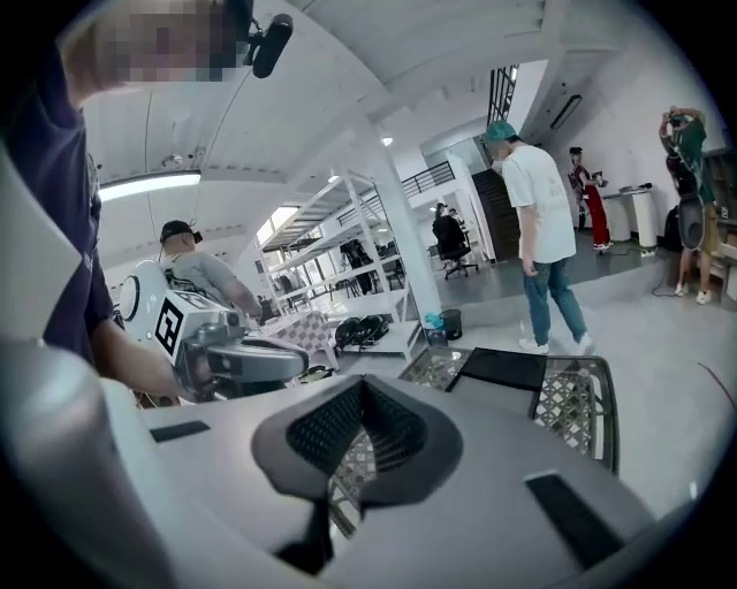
(1) Who's farther from the camera here, the surface at x=521, y=275 or the lid at x=501, y=367?
Solution: surface at x=521, y=275
(2) Estimate the true distance between the surface at x=298, y=318 and the lid at x=501, y=367. Give it in m. A rough figure will do. Just the number.
Solution: 1.6
(3) What's the depth to the surface at x=337, y=198 in m? A rough figure will do. Just the number.
Solution: 1.5
(4) In this image, is the surface at x=250, y=369 over 0.08 m away from the camera? Return a boolean.
Solution: True
(5) How far away from the viewer does the surface at x=492, y=394 sit in m? A rough figure will do. Just the number.
Solution: 0.3
(6) which of the surface at x=273, y=209 and the surface at x=298, y=318 does the camera see from farther away
Solution: surface at x=273, y=209
(7) How far from the surface at x=337, y=198 is the surface at x=515, y=298 in m? A rough figure will do. Just the number.
Solution: 1.9
